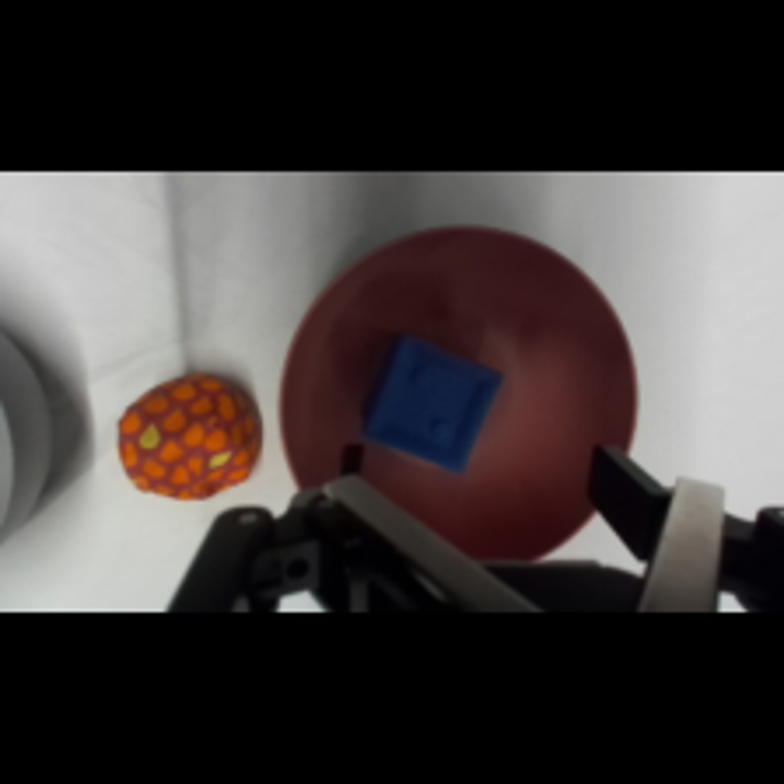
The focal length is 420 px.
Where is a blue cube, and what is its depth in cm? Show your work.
Position in the image: (432, 404)
Edge pixels: (380, 384), (480, 425)
Size in the image = √((480 − 380)² + (425 − 384)²) = 108 px
Physical size ≈ 5.7 cm
Depth = focal length × physical size / size in the image = 420 × 5.7 / 108 = 22.2 cm
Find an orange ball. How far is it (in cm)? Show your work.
Position in the image: (190, 435)
Edge pixels: (190, 376), (190, 498)
Size in the image = 498 − 376 = 122 px
Physical size ≈ 6.4 cm
Depth = focal length × physical size / size in the image = 420 × 6.4 / 122 = 22.0 cm
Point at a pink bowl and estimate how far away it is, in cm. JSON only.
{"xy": [568, 351], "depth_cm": 23.0}
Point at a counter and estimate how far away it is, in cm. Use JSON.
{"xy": [736, 264], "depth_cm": 26.2}
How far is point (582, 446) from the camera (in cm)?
23.3
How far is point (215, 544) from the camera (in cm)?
9.2
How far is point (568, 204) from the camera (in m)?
0.25
